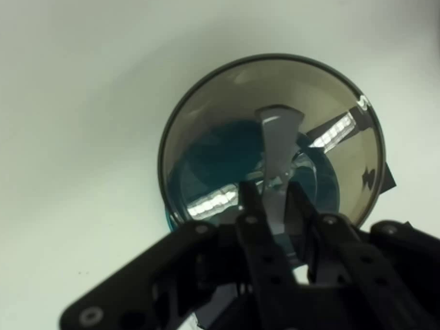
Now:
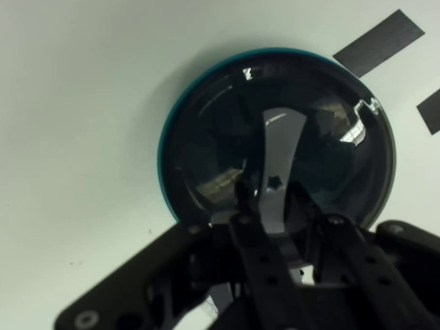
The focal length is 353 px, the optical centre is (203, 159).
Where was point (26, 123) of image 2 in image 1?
[58, 153]
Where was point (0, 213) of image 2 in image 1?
[25, 223]
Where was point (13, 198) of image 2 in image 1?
[38, 211]
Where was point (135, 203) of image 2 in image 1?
[140, 222]
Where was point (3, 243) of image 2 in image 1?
[23, 247]
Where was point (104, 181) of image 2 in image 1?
[116, 204]
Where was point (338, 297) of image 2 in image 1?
on the gripper
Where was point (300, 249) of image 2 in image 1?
on the gripper
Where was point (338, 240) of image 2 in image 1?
on the gripper
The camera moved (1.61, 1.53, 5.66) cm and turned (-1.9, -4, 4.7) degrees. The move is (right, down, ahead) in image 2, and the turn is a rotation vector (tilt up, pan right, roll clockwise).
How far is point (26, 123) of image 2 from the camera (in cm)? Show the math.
Match in image 1: (58, 153)
Lens distortion: small
With the camera's turn undone = (58, 153) rotated by (1.9, 4, -4.7) degrees = (85, 152)
Shift in x = 85 − 26 = 59 px
Pixels from centre = 85 − 203 = -118 px
Depth = (focal length × move right − pixels from centre × move ahead) ÷ shift = (353 × 1.61 − (-118) × 5.66) ÷ 59 = (568.33 − (-667.88)) ÷ 59 = 1236.21 ÷ 59 = 21.0 cm
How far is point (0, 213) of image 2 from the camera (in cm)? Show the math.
Match in image 1: (25, 223)
Lens distortion: small
With the camera's turn undone = (25, 223) rotated by (1.9, 4, -4.7) degrees = (61, 222)
Shift in x = 61 − 0 = 61 px
Pixels from centre = 61 − 203 = -142 px
Depth = (focal length × move right − pixels from centre × move ahead) ÷ shift = (353 × 1.61 − (-142) × 5.66) ÷ 61 = (568.33 − (-803.72)) ÷ 61 = 1372.05 ÷ 61 = 22.5 cm
